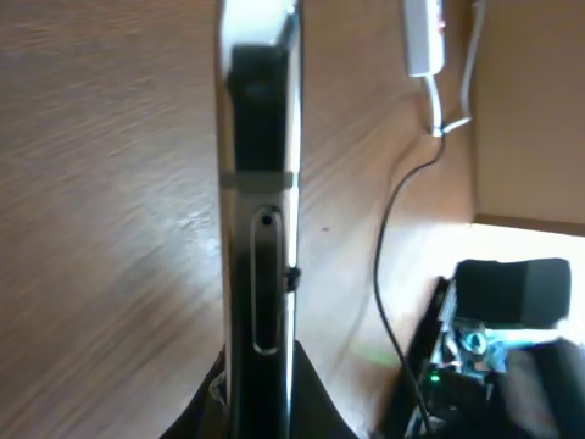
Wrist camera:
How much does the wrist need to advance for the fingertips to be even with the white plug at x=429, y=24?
Around 39.5 centimeters
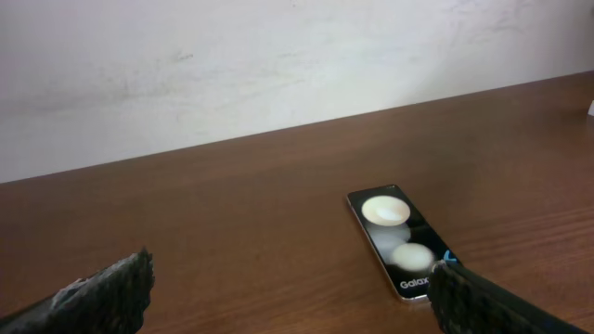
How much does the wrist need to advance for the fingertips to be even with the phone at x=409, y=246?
Around 17.2 centimeters
